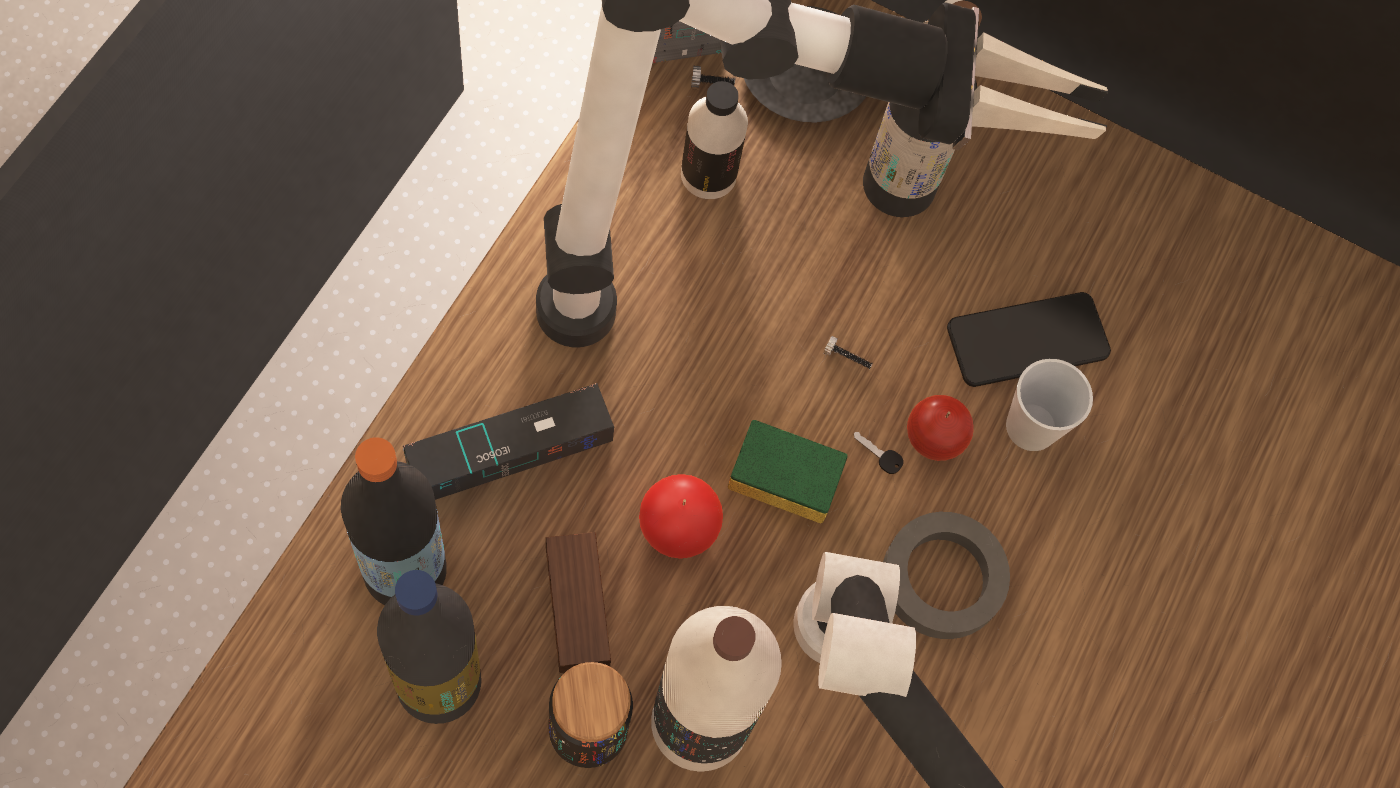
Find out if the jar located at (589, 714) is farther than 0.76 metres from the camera Yes
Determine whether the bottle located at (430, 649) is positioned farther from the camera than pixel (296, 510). No
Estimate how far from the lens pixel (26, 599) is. 2.02 metres
